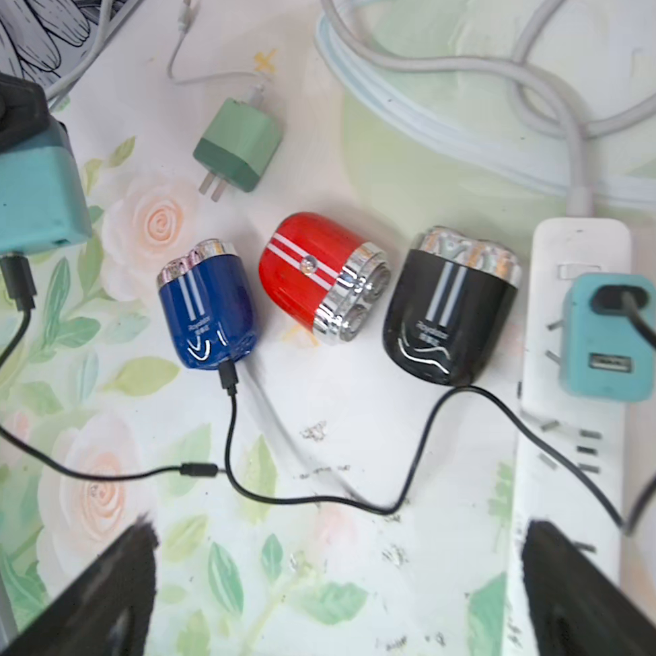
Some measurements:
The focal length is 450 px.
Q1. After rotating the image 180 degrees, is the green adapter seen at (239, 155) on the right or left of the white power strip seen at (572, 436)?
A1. Right.

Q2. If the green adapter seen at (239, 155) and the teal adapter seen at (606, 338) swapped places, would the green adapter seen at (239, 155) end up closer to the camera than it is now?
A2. Yes.

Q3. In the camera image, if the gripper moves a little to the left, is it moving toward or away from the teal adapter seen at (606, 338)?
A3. Away from.

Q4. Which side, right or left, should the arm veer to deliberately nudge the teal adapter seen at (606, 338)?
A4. Right.

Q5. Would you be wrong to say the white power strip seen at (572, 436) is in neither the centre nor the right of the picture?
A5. Yes.

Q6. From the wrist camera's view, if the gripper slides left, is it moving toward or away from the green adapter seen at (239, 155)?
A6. Toward.

